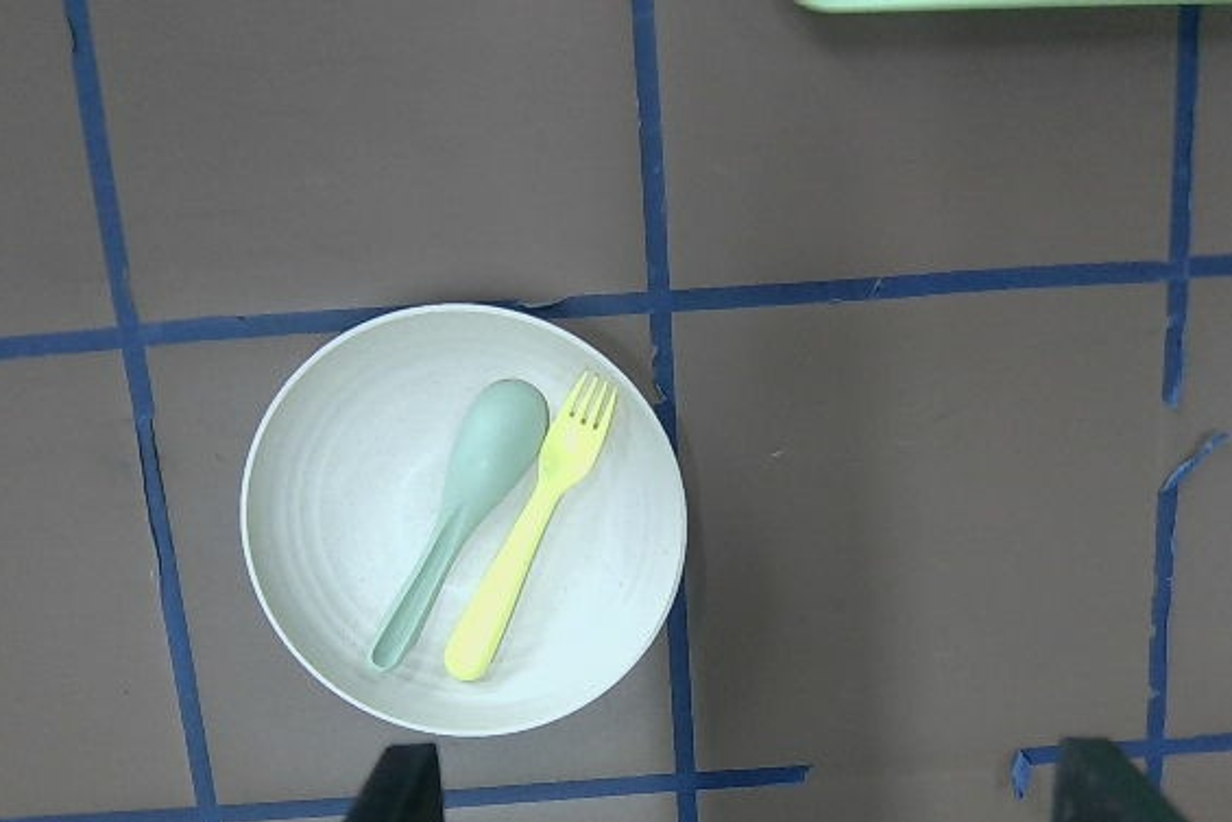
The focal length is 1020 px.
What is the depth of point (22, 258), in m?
0.45
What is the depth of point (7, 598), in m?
0.48
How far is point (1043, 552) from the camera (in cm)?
49.5
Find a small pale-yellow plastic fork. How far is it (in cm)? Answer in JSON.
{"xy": [578, 430], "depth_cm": 46.8}
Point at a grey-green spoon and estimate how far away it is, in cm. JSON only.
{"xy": [502, 434], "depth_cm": 46.4}
